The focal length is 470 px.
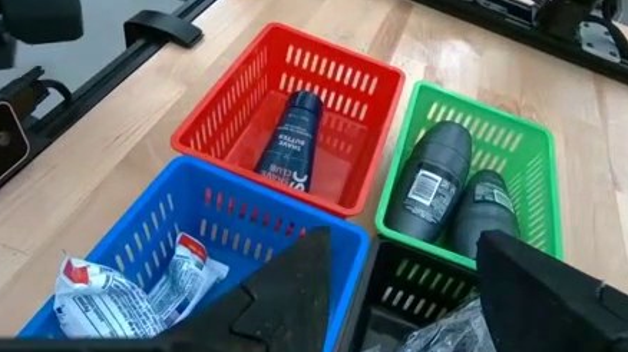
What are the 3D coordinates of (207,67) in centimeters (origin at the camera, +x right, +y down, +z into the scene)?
(-8.9, -9.1, 39.7)

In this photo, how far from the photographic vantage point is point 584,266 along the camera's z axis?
0.335 metres

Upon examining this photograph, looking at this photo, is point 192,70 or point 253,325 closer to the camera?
point 253,325

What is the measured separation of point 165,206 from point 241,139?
0.110m

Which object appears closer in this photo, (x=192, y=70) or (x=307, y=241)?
(x=307, y=241)

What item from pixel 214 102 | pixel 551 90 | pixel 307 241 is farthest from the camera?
pixel 551 90

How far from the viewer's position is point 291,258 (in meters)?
0.087

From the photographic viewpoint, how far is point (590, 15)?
51.3 centimetres

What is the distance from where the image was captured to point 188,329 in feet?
0.207

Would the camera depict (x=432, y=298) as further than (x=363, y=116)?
No

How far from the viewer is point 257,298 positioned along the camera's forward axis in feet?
0.235

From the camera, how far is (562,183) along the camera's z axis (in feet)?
1.279

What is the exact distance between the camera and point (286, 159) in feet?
1.045

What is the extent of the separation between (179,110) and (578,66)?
46.8 centimetres

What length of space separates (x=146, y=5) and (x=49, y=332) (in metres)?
1.835

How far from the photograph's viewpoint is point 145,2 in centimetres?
181.5

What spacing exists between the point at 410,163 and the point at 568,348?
26.7 centimetres

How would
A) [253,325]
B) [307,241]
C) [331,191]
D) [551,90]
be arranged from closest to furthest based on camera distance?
[253,325]
[307,241]
[331,191]
[551,90]

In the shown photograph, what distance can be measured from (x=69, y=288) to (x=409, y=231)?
19.1 cm

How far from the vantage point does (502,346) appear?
85 mm

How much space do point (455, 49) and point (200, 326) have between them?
1.628 ft

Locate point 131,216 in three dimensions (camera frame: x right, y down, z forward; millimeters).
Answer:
(-85, 19, 226)

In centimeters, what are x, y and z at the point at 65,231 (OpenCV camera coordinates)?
(-14.2, 3.1, 28.0)
